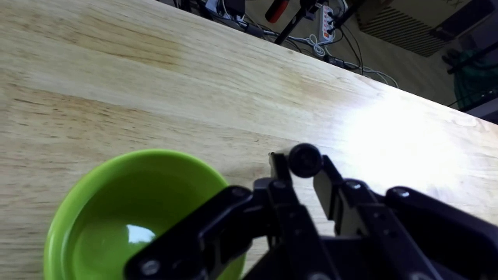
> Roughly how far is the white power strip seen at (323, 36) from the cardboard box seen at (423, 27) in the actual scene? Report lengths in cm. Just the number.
94.4
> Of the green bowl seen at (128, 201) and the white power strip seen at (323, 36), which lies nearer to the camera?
green bowl
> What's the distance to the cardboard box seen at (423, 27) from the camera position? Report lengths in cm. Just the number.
209.2
